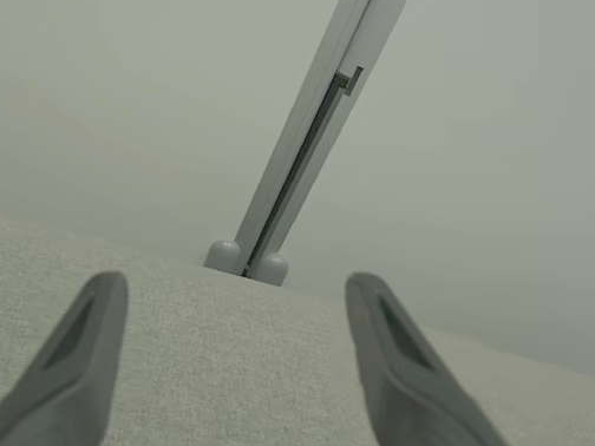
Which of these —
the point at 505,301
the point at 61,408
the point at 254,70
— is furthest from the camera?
the point at 505,301

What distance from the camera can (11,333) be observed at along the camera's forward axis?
286 mm

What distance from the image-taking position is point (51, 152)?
0.667 metres

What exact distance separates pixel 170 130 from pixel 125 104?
0.193 ft

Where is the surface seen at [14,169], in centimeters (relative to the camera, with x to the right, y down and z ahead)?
(-34.2, -6.5, 67.0)

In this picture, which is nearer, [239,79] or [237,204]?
[239,79]

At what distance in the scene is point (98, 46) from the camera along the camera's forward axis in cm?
61.9

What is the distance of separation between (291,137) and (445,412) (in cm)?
64.2

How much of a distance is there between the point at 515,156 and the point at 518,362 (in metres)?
0.323

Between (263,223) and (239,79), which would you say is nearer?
(239,79)

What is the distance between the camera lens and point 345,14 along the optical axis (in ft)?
2.114

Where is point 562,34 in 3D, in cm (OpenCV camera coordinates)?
(29.9, -21.3, 68.0)

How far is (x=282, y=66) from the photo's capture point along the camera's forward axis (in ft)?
2.163

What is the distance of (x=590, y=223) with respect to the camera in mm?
809

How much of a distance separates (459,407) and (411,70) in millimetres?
646

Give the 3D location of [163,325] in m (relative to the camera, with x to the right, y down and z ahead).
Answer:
(-0.083, 0.063, 0.346)

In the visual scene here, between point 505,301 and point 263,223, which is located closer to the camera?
point 263,223

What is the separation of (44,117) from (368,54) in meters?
0.379

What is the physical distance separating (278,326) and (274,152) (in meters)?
0.346

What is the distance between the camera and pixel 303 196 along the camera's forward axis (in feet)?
2.435

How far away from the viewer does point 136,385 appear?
0.944ft

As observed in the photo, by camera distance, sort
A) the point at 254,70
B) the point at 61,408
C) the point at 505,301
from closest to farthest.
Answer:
the point at 61,408 → the point at 254,70 → the point at 505,301

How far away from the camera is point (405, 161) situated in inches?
28.93
